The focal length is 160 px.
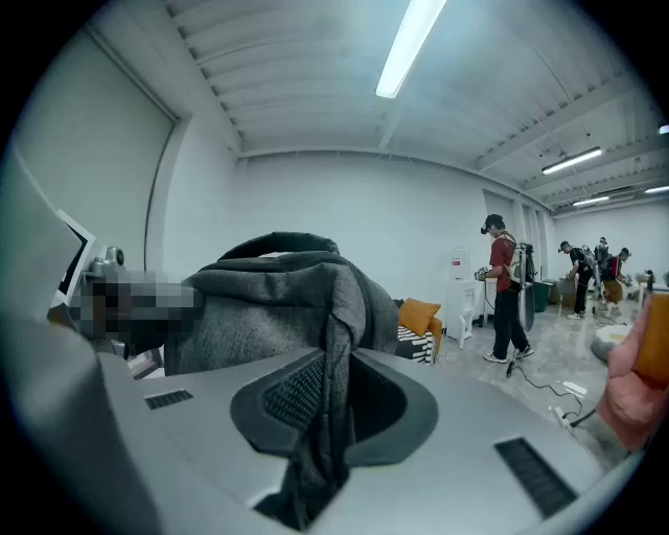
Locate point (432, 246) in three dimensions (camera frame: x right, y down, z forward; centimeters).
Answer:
(158.2, -38.0, 234.9)

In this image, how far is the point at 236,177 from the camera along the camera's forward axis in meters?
2.042

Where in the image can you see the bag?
[323,419]

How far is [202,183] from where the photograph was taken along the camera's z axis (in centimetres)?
131.7

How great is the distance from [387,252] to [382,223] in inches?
17.63

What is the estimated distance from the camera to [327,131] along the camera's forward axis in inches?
74.46

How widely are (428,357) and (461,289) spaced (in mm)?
1234

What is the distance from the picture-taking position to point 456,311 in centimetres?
212.5

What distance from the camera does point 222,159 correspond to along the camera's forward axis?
5.192 ft

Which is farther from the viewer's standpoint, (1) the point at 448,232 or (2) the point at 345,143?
(1) the point at 448,232

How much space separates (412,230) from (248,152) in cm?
280.7

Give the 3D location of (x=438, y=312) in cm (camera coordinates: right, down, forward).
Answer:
(173.7, 73.7, 235.5)

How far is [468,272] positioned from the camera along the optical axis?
2.066 meters

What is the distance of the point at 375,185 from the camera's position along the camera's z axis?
7.463 feet

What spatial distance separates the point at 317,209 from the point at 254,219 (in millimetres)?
931

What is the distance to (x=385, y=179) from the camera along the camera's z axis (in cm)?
229.0

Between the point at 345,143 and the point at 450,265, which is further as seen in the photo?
the point at 450,265
